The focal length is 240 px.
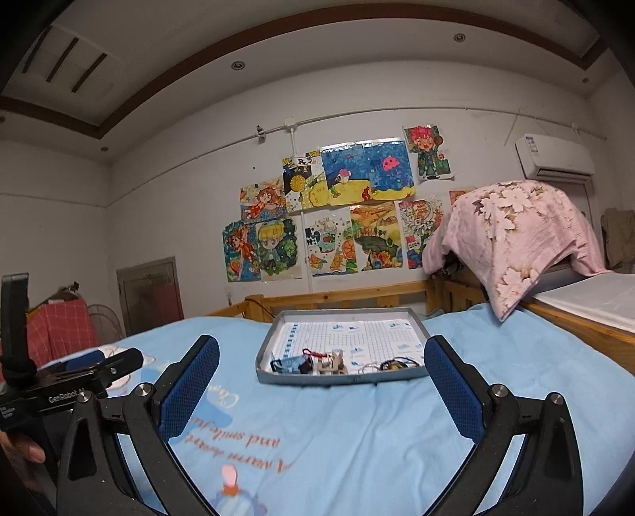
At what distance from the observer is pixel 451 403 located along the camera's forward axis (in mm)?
73

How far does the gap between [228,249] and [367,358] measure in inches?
49.79

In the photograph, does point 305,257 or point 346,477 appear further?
point 305,257

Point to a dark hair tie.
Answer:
(393, 364)

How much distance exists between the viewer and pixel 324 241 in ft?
4.484

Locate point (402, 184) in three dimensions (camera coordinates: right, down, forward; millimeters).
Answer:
(463, -467, 1261)

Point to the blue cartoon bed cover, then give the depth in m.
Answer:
(516, 357), 0.291 m

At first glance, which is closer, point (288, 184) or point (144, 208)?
point (288, 184)

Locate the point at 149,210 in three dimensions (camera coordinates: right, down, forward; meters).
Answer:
(-1.430, -0.487, 1.645)

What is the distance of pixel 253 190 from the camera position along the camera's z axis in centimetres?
143.9

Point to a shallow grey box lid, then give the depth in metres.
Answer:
(337, 377), 0.400 metres

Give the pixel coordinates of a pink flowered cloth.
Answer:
(516, 234)

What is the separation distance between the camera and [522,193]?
0.506 m

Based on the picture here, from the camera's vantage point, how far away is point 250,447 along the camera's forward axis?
249mm

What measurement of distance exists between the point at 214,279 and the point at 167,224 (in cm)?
63.5

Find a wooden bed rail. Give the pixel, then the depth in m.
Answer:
(357, 296), 1.294 m

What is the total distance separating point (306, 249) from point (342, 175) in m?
0.476

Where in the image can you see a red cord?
(320, 355)

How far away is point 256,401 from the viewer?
14.56 inches

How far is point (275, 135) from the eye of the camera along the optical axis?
54.96 inches

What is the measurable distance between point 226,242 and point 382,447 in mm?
1487

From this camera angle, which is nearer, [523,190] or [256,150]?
[523,190]

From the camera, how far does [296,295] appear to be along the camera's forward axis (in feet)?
4.589
